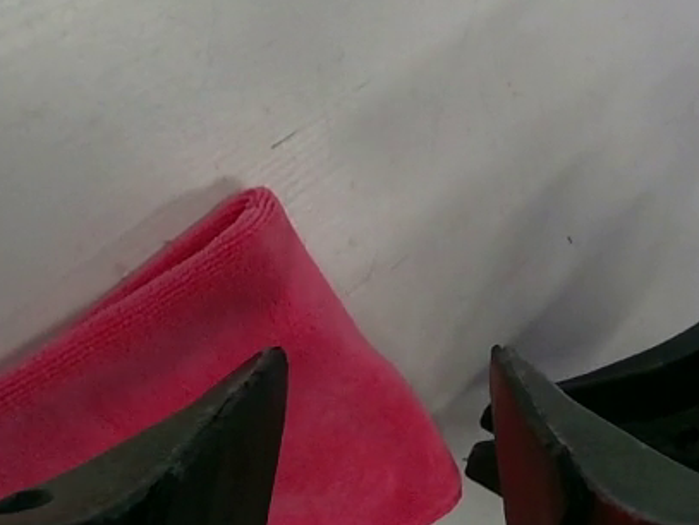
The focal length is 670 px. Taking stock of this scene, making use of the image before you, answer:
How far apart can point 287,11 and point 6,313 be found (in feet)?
0.39

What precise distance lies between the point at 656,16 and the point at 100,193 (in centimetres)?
24.9

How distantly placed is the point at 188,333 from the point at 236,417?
89 mm

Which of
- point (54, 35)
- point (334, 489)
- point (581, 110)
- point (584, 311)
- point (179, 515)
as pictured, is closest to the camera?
point (179, 515)

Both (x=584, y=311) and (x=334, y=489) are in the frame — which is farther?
(x=584, y=311)

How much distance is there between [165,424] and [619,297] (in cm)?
26.6

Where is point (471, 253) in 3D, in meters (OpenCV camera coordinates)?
(0.049, -0.004, 0.264)

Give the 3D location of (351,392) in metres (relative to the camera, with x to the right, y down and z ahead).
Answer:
(0.001, 0.043, 0.225)

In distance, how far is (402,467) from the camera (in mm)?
244

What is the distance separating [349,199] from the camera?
0.765 ft

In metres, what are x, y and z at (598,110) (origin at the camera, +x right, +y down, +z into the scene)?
(0.110, -0.067, 0.283)

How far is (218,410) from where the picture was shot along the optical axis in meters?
0.11

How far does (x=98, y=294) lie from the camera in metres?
0.20

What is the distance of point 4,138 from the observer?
0.18 meters

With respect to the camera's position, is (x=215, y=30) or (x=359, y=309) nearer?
(x=215, y=30)

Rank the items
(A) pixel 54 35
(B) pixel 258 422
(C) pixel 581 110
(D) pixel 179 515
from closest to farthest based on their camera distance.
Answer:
1. (D) pixel 179 515
2. (B) pixel 258 422
3. (A) pixel 54 35
4. (C) pixel 581 110

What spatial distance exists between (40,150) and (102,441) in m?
0.08

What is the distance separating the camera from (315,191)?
0.742 feet

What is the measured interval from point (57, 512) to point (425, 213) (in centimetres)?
19.5

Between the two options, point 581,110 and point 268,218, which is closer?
point 268,218

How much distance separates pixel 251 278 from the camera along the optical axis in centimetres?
19.4

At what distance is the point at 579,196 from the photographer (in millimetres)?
288

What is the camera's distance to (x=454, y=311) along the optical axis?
0.874 ft
